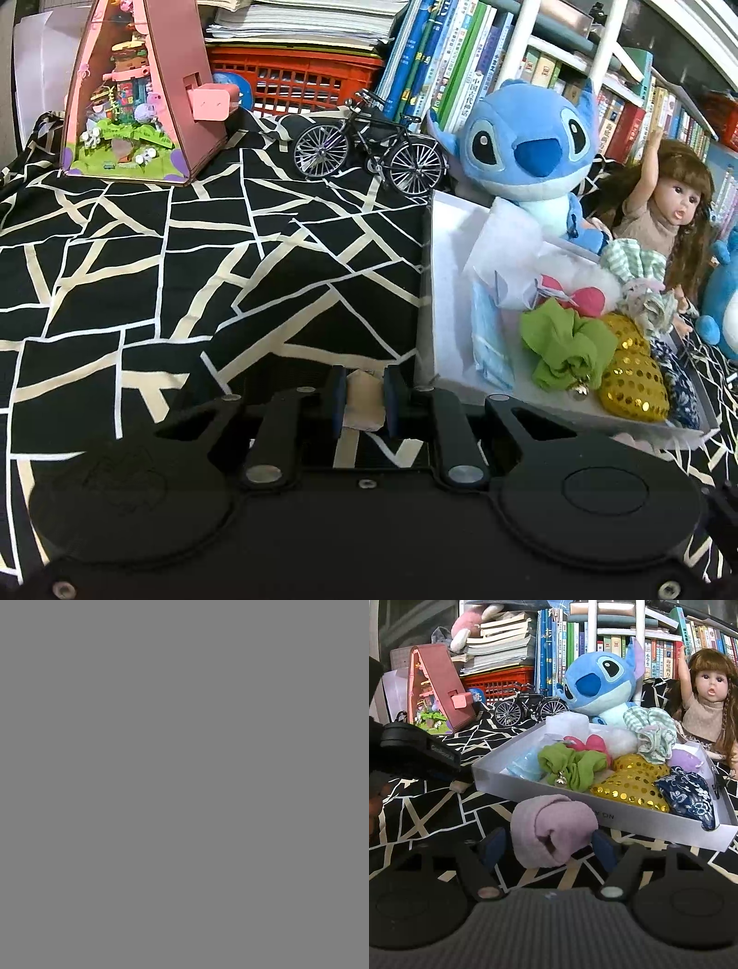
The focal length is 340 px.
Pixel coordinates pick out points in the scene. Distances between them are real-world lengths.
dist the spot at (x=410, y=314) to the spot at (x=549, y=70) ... 38.0 cm
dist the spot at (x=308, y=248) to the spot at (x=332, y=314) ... 6.9 cm
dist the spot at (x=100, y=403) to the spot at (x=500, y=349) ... 22.1 cm
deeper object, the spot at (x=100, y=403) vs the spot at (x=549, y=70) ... the spot at (x=549, y=70)
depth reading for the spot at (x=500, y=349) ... 19.2 cm
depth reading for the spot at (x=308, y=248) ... 25.4 cm
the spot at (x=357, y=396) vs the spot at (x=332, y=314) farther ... the spot at (x=332, y=314)
